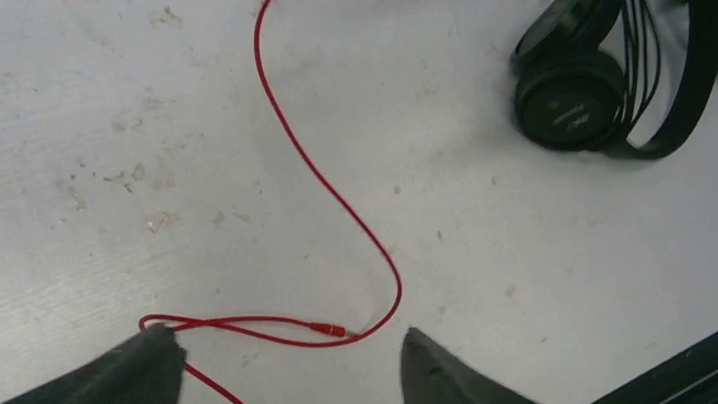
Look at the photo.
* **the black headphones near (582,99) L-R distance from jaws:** Right 19 cm.
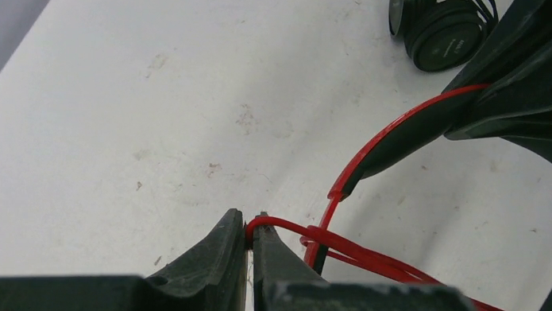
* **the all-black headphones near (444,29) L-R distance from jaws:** Right 17 cm.
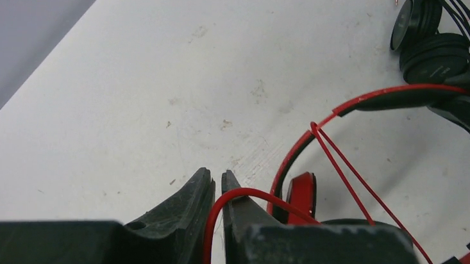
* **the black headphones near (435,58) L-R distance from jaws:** Right 24 cm.
